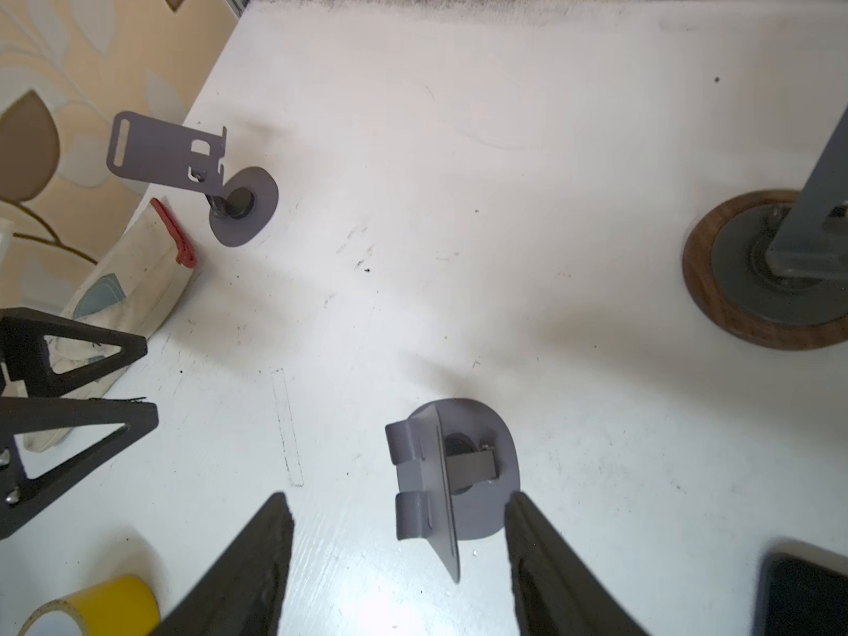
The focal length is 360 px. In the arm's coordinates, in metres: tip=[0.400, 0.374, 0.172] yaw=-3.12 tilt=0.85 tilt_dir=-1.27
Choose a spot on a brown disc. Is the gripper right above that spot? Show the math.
Brown disc: at (769, 334)
Spot straight below the gripper: (466, 470)
Error right in the picture ≈ 0.179 m
Error up in the picture ≈ 0.070 m
Picture right, in the arm's axes = (cos(yaw), sin(yaw)) = (cos(-3.12), sin(-3.12)) = (-1.000, -0.022)
Picture up, in the arm's axes = (-sin(yaw), cos(yaw)) = (0.022, -1.000)
Move = error right × picture right + error up × picture up = 0.179 × (-1.000, -0.022) + 0.070 × (0.022, -1.000) = (-0.177, -0.074) m
New position = tip + move = (0.400, 0.374) + (-0.177, -0.074) = (0.223, 0.300) m
Distance to move = √((-0.177)² + (-0.074)²) = 0.192 m
Lined up (within 0.02 m)? 0.192 ≥ 0.02, so no
